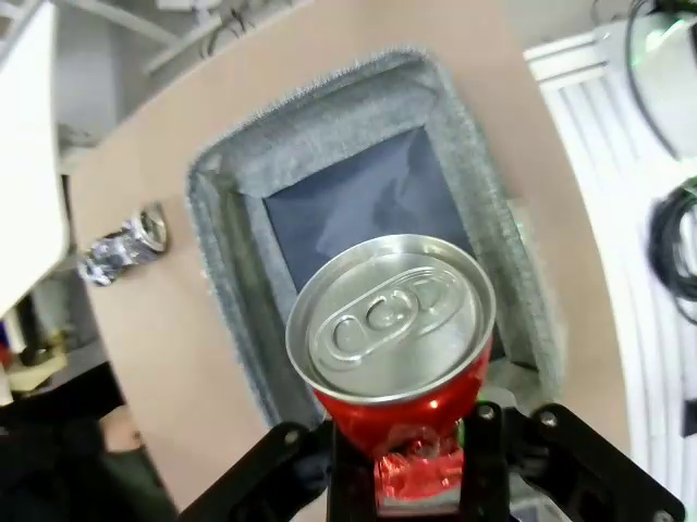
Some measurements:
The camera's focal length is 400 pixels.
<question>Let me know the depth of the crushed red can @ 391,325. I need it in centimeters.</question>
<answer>Approximately 9.5 centimeters.</answer>
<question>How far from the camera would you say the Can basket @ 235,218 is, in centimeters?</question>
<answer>34.4 centimeters, roughly.</answer>
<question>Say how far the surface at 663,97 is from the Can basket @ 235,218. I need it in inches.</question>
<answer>It comes to 18.6 inches.</answer>
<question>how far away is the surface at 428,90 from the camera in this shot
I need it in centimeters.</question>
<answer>The camera is 28.5 centimeters from the surface at 428,90.</answer>
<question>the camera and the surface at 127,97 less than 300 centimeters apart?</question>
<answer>yes</answer>
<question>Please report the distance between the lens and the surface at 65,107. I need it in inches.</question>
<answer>It's about 51.4 inches away.</answer>
